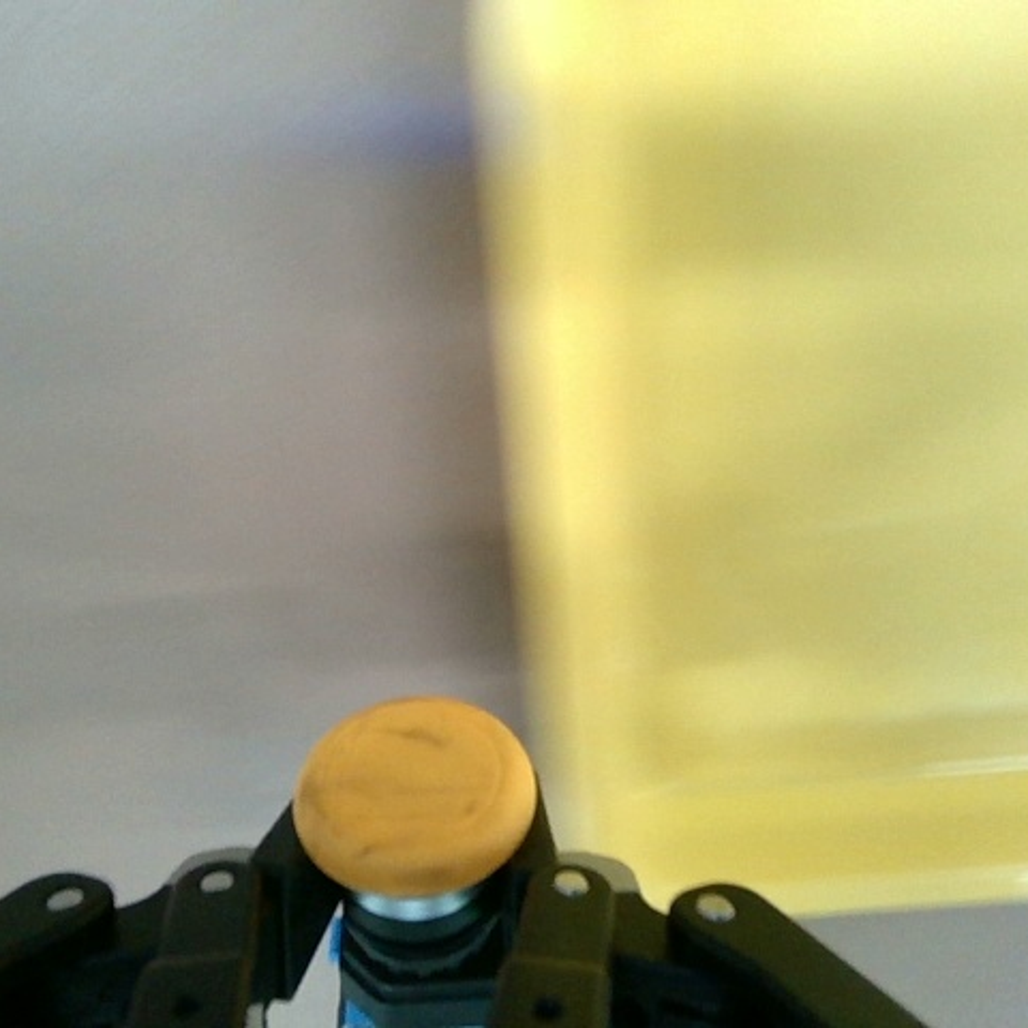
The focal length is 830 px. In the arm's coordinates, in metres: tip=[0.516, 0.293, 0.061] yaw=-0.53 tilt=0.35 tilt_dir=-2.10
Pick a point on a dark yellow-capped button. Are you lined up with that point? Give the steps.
Dark yellow-capped button: at (414, 802)
Spot straight below the gripper: (438, 638)
Offset right in the image ≈ 0.001 m
Offset up in the image ≈ 0.038 m (measured in the arm's xy plane; from this camera angle, the point appears below the landing spot)
Image right, in the arm's axes = (cos(yaw), sin(yaw)) = (cos(-0.53), sin(-0.53)) = (0.863, -0.506)
Image up, in the arm's axes = (-sin(yaw), cos(yaw)) = (0.506, 0.863)
Move = offset right * image right + offset up * image up = 0.001 * (0.863, -0.506) + 0.038 * (0.506, 0.863) = (0.020, 0.032) m
Goal = tip + move = (0.516, 0.293) + (0.020, 0.032) = (0.536, 0.325) m
Distance to move = sqrt(0.020^2 + 0.032^2) = 0.038 m
Lined up (within 0.02 m)? 0.038 >= 0.02, so no
